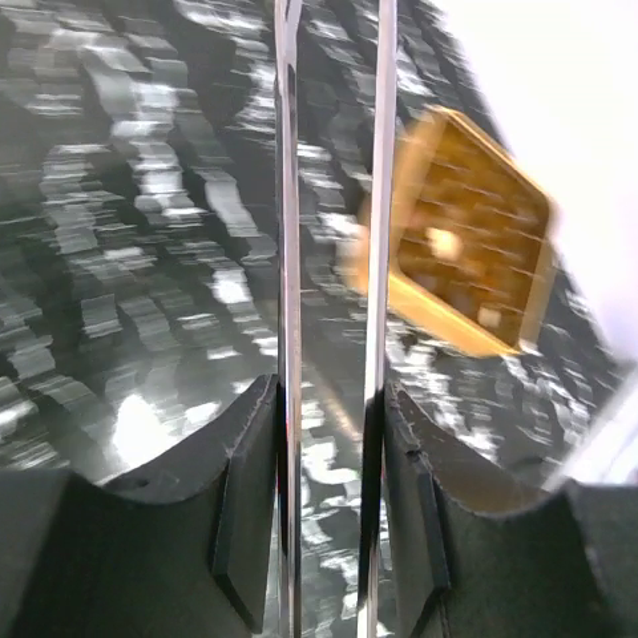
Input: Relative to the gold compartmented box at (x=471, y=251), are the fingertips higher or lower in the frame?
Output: Lower
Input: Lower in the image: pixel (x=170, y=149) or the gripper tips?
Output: The gripper tips
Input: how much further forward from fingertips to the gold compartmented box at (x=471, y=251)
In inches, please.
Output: 12.0 inches
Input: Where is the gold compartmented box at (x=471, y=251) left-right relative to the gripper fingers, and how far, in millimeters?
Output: Right by 131 millimeters
